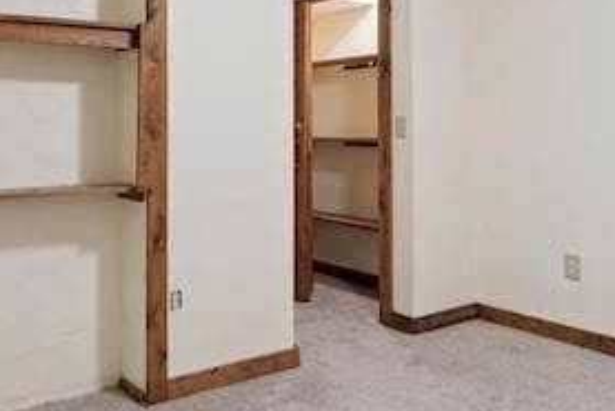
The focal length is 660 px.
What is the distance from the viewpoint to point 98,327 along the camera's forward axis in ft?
9.47

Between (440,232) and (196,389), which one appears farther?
(440,232)

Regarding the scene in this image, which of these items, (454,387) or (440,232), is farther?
(440,232)

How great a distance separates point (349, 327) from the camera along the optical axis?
13.1 ft

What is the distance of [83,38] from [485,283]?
284cm

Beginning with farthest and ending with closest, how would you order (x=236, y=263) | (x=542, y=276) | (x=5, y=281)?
(x=542, y=276)
(x=236, y=263)
(x=5, y=281)

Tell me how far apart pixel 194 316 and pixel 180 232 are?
1.26 ft

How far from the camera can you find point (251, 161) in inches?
121

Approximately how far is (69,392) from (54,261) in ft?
1.85

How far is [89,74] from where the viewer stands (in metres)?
2.75

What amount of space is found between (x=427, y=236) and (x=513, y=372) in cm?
91

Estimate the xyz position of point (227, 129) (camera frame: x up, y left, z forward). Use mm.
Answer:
(346, 372, 2964)

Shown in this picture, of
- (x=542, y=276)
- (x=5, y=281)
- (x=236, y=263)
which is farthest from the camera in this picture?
(x=542, y=276)

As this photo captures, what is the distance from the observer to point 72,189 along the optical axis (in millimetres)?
2506

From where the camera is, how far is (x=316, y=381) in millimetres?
3135

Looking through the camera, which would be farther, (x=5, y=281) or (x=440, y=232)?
(x=440, y=232)

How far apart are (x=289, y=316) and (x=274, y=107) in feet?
3.34

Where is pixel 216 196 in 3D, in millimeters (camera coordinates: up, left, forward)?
(44, 420, 2962)

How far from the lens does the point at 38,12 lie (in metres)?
2.54

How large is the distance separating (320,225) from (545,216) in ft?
6.71

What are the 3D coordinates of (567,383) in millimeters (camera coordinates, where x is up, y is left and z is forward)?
(-780, -1139, 3225)

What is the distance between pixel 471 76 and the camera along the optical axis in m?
4.14

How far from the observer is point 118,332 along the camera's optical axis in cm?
295
